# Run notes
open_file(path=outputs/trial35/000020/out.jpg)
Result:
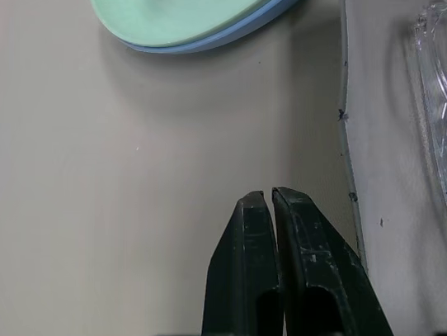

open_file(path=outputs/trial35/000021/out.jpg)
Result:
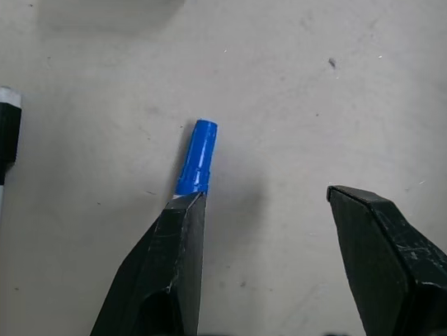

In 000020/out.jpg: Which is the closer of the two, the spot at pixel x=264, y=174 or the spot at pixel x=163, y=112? spot at pixel x=264, y=174
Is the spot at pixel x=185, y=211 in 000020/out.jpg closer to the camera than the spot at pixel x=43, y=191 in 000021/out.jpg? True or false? false
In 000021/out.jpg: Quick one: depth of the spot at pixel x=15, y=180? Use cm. 13.7
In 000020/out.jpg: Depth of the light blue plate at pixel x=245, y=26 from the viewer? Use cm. 15.2
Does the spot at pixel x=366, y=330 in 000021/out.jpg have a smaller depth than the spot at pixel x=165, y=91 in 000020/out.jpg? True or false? true
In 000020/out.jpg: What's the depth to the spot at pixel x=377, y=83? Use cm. 12.4
